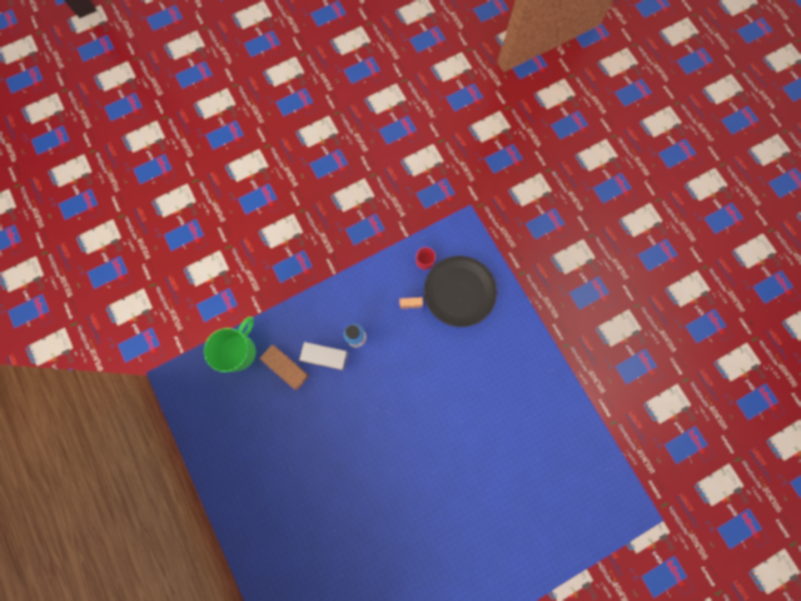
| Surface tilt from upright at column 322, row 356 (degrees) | 89° |
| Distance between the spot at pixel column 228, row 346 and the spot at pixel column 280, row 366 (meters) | 0.148m |
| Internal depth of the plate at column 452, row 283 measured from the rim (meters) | 0.020m |
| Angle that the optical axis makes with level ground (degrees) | 79° |
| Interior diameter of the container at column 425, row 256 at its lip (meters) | 0.043m |
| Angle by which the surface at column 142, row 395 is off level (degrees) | 90° |
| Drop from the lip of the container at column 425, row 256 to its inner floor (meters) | 0.034m |
